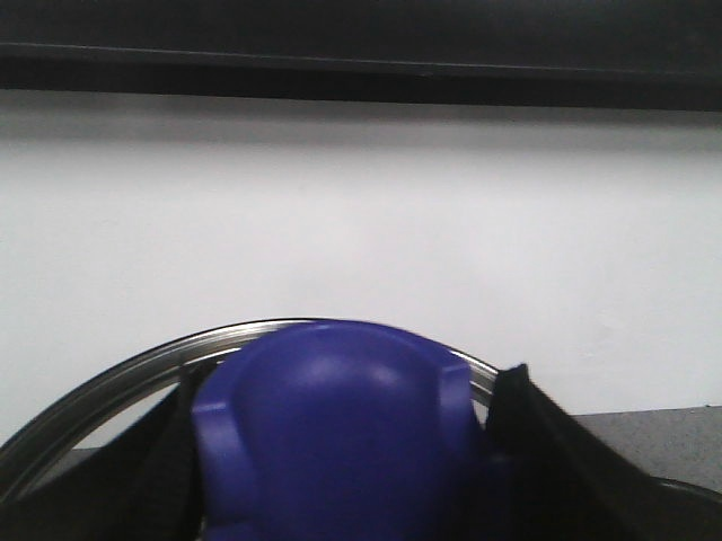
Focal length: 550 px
> Please report the distance between the lens and pixel (382, 29).
about 28.9 cm
> Please report the distance between the lens and pixel (402, 299).
about 43.6 cm
> Please report the distance between the lens and pixel (17, 28).
about 25.6 cm
